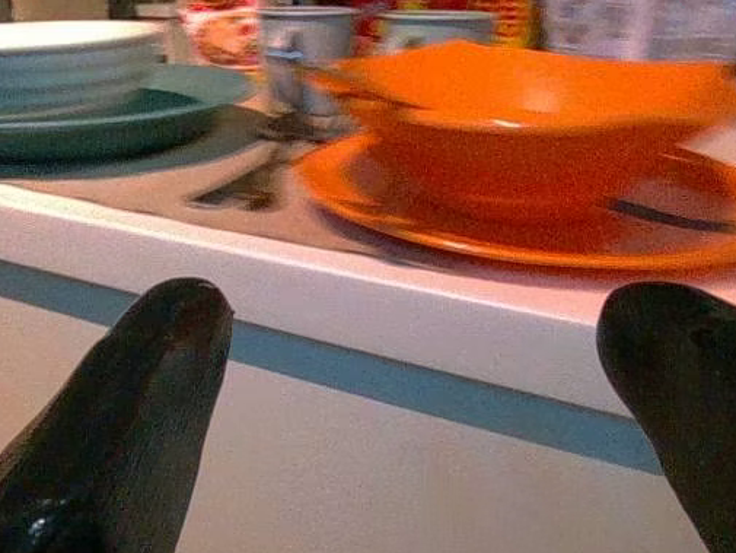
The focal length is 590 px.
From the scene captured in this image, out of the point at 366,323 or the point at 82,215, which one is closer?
the point at 366,323

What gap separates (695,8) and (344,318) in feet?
1.25

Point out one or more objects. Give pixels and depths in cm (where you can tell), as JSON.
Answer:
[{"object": "orange bowl", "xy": [535, 113]}, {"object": "orange plate", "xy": [723, 229], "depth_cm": 23.2}]

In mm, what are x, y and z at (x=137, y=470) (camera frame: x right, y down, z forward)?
(-25, 21, 65)

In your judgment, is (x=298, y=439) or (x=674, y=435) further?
(x=298, y=439)

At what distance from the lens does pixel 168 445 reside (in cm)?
7.4

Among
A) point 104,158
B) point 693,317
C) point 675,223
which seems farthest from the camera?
point 104,158

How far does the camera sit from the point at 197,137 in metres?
0.40

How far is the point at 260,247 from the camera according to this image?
9.39 inches

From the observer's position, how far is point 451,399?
0.792 ft

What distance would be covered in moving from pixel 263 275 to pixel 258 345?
0.05m

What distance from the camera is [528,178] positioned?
0.697 feet

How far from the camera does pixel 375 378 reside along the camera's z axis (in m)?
0.26

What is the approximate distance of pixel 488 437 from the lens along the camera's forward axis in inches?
9.59

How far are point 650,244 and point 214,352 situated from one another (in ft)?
0.62

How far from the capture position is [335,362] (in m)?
0.26

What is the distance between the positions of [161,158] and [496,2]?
315 mm

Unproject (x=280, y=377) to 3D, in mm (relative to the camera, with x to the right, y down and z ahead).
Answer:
(-42, 48, 281)
